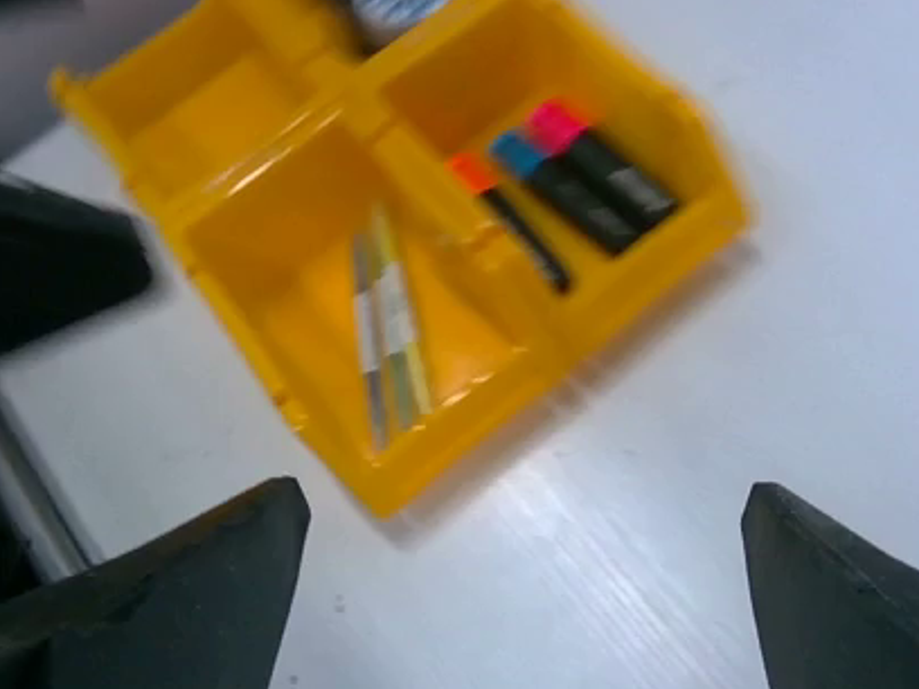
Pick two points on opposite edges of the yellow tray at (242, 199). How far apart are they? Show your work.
Real span ≈ 23.8 cm
Edges: (211, 302), (593, 28)
Apparent span = √((593 − 211)² + (302 − 28)²) = 470 px
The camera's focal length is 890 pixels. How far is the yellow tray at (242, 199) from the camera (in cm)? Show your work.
Distance from the camera = focal length × real span / apparent span = 890 × 23.8 / 470 = 45.1 cm
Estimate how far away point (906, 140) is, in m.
0.494
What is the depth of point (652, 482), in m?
0.437
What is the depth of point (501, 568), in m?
0.431
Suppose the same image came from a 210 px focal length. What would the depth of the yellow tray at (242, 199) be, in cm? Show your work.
Distance from the camera = focal length × real span / apparent span = 210 × 23.8 / 470 = 10.6 cm
